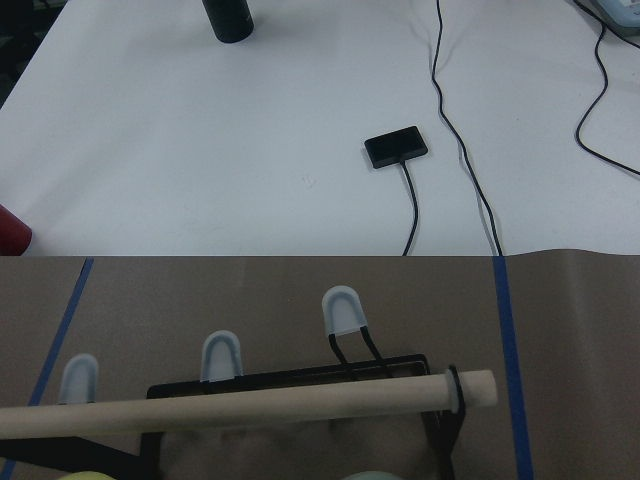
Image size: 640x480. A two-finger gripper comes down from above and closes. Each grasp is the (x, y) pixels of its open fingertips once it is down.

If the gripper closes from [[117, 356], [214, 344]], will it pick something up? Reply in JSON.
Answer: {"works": false, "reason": "finger_hits_object"}

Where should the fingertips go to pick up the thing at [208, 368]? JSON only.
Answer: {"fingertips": [[191, 376], [291, 366]]}

